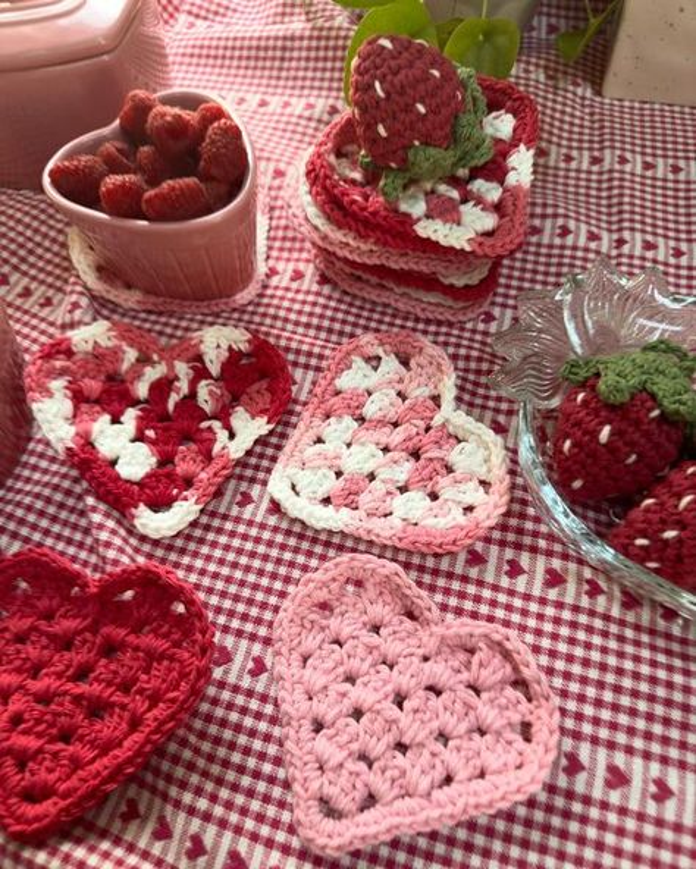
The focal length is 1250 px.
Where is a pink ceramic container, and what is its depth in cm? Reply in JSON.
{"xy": [172, 242], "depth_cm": 52.7}
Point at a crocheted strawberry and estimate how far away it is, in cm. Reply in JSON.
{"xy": [416, 112], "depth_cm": 51.1}
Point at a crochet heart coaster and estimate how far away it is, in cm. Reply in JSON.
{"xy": [400, 708], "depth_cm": 46.4}
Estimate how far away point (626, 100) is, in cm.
66.1
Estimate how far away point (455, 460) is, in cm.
51.6
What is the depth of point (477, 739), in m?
0.452
